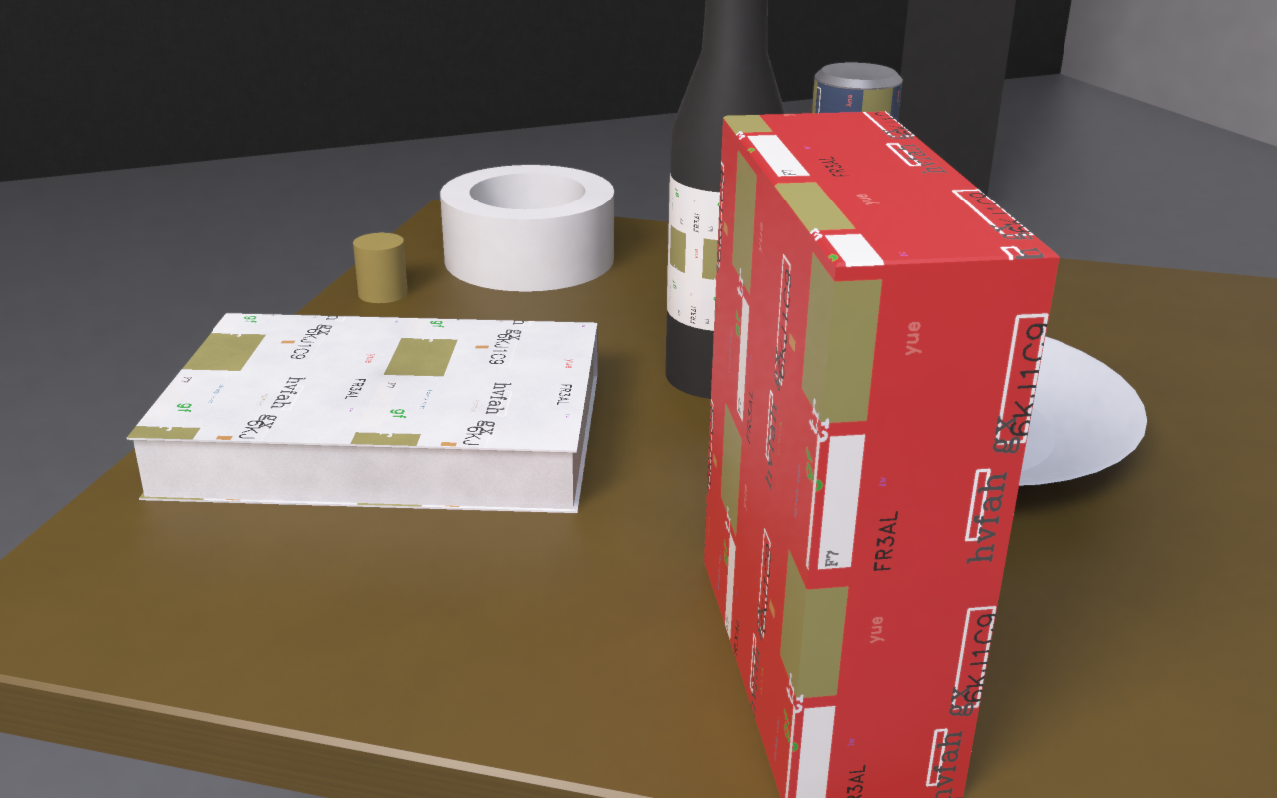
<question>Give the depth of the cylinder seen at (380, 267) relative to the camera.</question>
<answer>About 0.769 m.</answer>
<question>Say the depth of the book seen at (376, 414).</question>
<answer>0.584 m or so.</answer>
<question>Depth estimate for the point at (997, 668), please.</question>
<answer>0.479 m or so.</answer>
